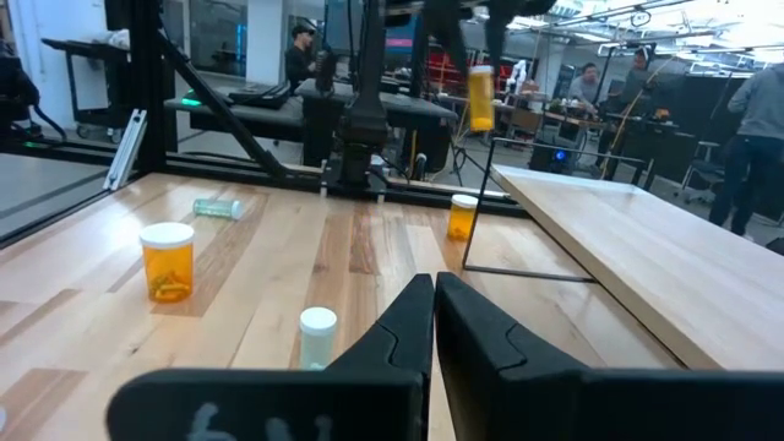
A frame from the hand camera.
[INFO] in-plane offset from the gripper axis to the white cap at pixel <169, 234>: 8.7 in to the left and 3.3 in down.
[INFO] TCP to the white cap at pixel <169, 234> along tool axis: 9.4 in.
